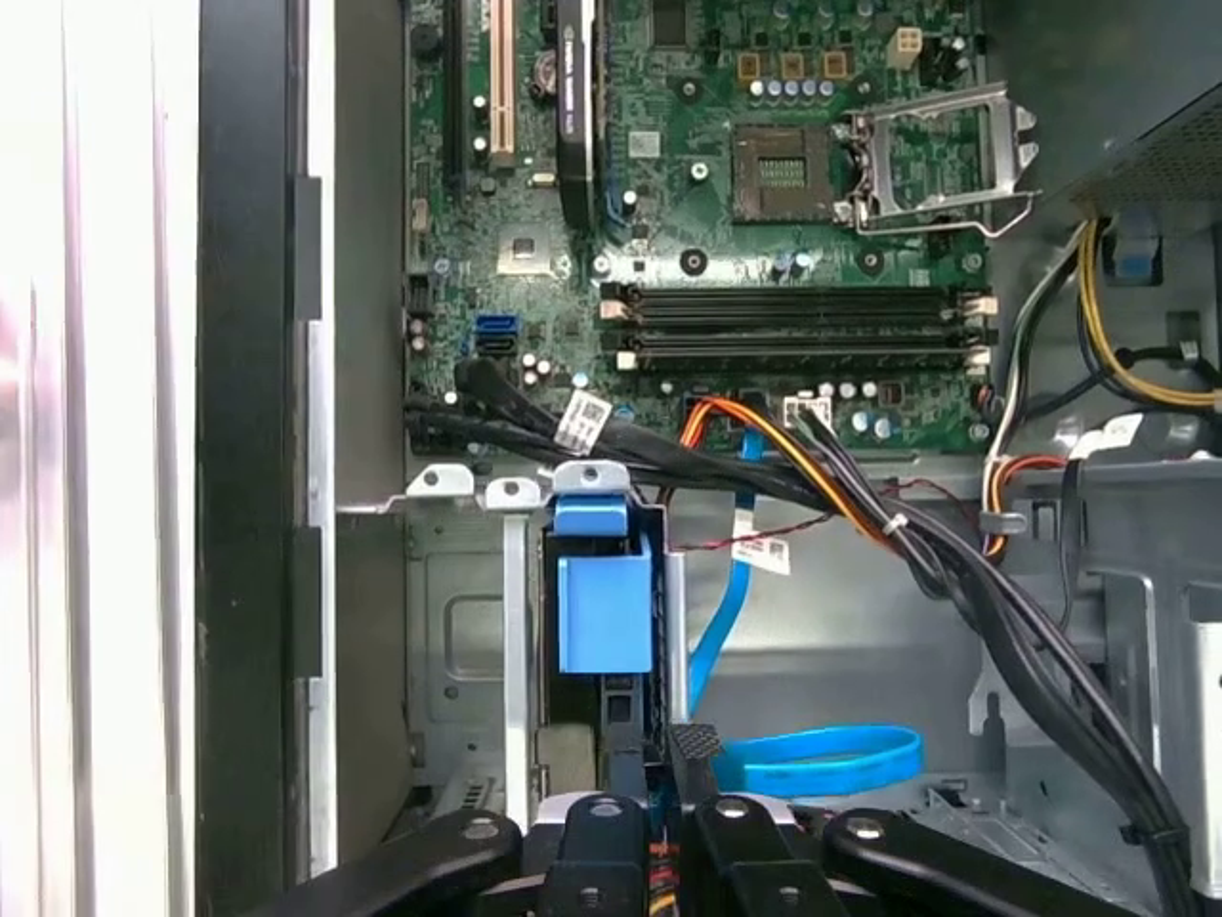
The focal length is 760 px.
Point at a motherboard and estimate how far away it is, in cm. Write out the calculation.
Position in the image: (646, 230)
Endpoints: (407, 227), (974, 227)
Apparent size = 974 - 407 = 567 px
Real size: about 23.1 cm
Distance = focal length * real size / apparent size = 760 * 23.1 / 567 = 31.0 cm
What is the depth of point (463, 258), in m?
0.316
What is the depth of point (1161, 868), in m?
0.193
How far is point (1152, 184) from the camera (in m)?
0.276
